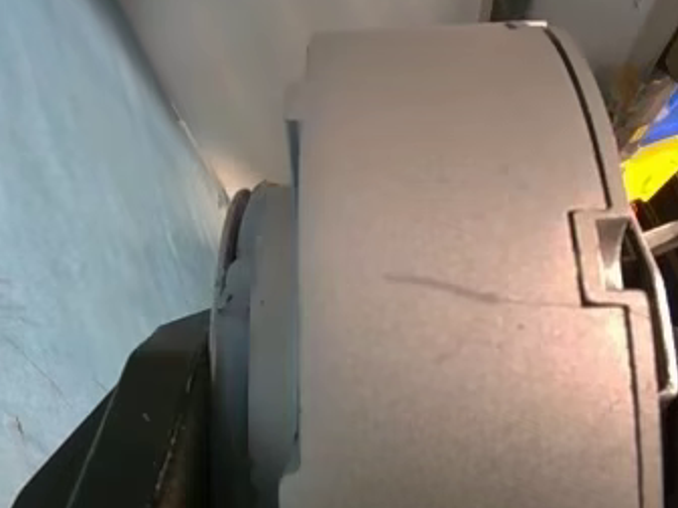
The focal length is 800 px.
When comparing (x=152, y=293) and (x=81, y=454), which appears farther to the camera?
(x=152, y=293)

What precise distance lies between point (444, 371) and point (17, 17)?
45.2 centimetres

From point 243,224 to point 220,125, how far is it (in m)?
0.802

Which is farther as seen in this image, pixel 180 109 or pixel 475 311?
pixel 180 109

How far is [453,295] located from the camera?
0.226ft

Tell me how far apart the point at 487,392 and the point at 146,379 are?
1.26 inches

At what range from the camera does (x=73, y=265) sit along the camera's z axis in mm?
393

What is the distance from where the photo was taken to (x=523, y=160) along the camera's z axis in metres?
0.077

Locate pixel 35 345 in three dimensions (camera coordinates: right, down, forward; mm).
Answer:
(-118, 36, 309)

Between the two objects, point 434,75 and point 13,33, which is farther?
point 13,33

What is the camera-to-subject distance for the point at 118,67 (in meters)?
0.674

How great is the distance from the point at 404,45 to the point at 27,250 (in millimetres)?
287

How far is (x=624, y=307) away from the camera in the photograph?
0.069 m

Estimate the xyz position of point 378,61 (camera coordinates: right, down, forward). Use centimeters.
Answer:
(0.4, -2.1, 8.6)

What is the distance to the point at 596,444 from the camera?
6.6cm

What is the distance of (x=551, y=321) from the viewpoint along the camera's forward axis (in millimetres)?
69

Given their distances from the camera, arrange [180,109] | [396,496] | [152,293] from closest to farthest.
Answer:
[396,496], [152,293], [180,109]

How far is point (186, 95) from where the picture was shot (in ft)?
2.704

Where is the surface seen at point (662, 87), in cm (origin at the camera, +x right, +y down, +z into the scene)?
(32.0, -16.5, 78.6)

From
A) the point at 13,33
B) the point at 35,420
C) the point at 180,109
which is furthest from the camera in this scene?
the point at 180,109

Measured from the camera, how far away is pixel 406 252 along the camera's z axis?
0.232 feet

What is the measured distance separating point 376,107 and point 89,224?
386 millimetres
